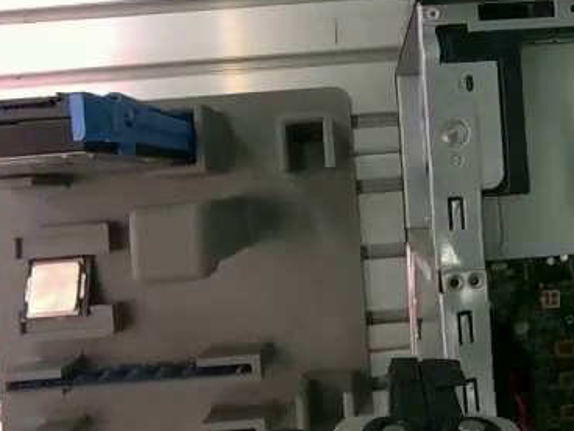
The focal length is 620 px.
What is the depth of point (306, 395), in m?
0.346
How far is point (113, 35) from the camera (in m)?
0.380
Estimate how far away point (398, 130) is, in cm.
38.0
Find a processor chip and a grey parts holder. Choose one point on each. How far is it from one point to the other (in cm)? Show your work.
Processor chip: pixel (58, 281), depth ~ 35.6 cm
Grey parts holder: pixel (217, 333), depth ~ 36.5 cm
Difference across the image ~ 9.6 cm
Depth difference = 36.5 - 35.6 = 0.9 cm
Total distance = sqrt(difference across the image**2 + depth difference**2) = sqrt(9.6**2 + 0.9**2) = 9.6 cm
